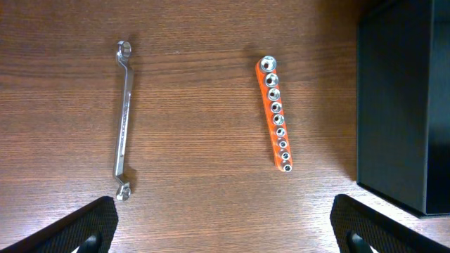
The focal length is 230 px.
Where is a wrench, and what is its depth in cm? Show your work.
Pixel: (124, 51)
Edges: (121, 199), (124, 41)
Apparent size = sqrt((124 - 121)^2 + (199 - 41)^2) = 158 px
True size: about 16.2 cm
Distance from the camera = focal length * true size / apparent size = 230 * 16.2 / 158 = 23.6 cm
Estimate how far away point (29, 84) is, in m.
0.234
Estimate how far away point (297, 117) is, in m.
0.251
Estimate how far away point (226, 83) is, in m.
0.244
